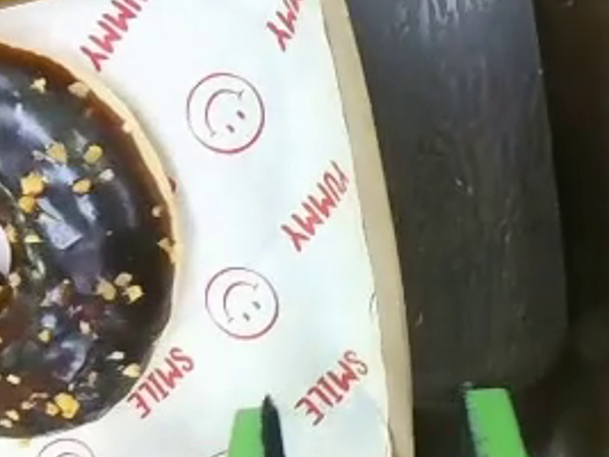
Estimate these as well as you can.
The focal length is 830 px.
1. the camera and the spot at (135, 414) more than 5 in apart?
yes
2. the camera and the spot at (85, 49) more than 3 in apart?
yes
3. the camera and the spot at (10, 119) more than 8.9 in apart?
no
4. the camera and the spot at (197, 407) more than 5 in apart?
yes
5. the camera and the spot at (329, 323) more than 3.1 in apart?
yes
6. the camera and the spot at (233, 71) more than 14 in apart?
no
